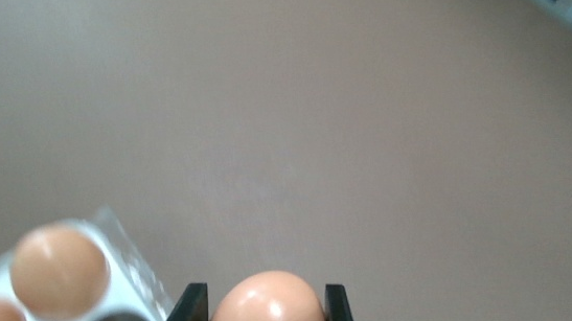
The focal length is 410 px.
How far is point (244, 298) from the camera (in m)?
0.143
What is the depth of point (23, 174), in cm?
26.8
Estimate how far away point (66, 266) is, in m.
0.188
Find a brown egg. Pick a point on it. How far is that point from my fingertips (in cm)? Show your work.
Where the fingertips would meet: pixel (267, 306), depth ≈ 16.4 cm
Brown egg: pixel (60, 275), depth ≈ 18.6 cm
Ahead = object depth − fingertip depth = 18.6 − 16.4 = 2.2 cm
Right of the fingertips ≈ -9.8 cm
Down from the fingertips ≈ -0.6 cm
Distance = √(ahead² + right² + down²) = √(2.2² + (-9.8)² + (-0.6)²) = 10.1 cm
